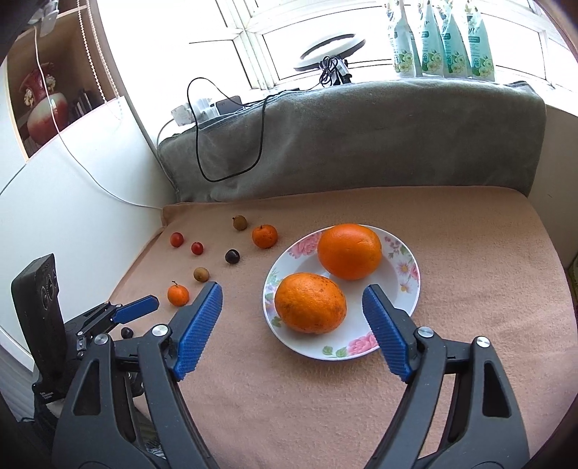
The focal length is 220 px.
(1) If a pointer moved straight across the picture from right to left, would it pass the brown fruit at (201, 274) before the tangerine at (348, 249)?
Solution: no
(2) Pushing the brown fruit at (201, 274) from its left side in the image, would it travel toward the edge or the middle of the photo?
Solution: the middle
(3) Cutting a taut straight cable from the camera to each object, which object, the brown fruit at (201, 274) or the tangerine at (348, 249), gets the shorter cable?
Solution: the tangerine
(4) Which statement about distance from the camera is false: the brown fruit at (201, 274) is nearer or the tangerine at (348, 249) is nearer?
Solution: the brown fruit is nearer
